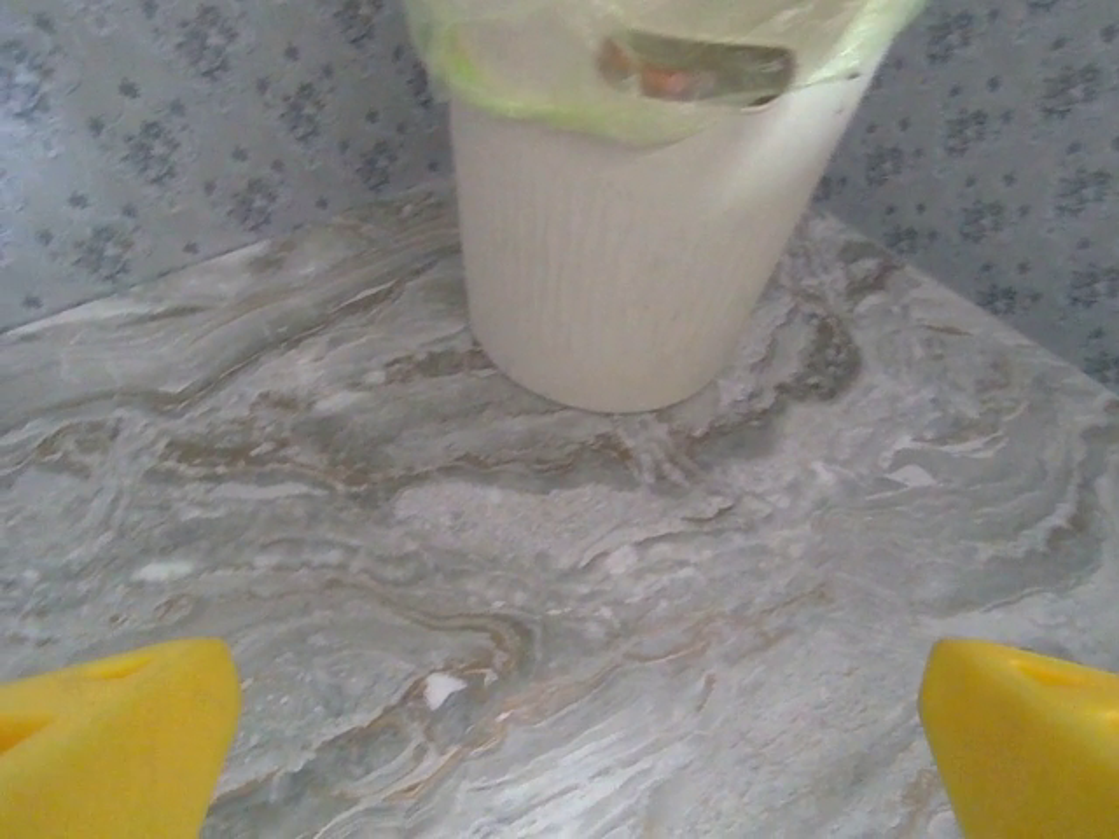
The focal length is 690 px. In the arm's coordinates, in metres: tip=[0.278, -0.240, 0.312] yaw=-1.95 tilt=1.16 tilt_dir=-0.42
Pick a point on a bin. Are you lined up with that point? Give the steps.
Bin: at (612, 263)
Spot straight below the gripper: below the picture
Offset right in the picture ≈ 0.034 m
Offset up in the picture ≈ 0.285 m
Picture right, in the arm's axes = (cos(yaw), sin(yaw)) = (cos(-1.95), sin(-1.95)) = (-0.370, -0.929)
Picture up, in the arm's axes = (-sin(yaw), cos(yaw)) = (0.929, -0.370)
Move = offset right × picture right + offset up × picture up = 0.034 × (-0.370, -0.929) + 0.285 × (0.929, -0.370) = (0.252, -0.137) m
Goal = tip + move = (0.278, -0.240) + (0.252, -0.137) = (0.530, -0.377) m
Length of the move = √(0.252² + (-0.137)²) = 0.287 m
Lined up (within 0.02 m)? 0.287 ≥ 0.02, so no
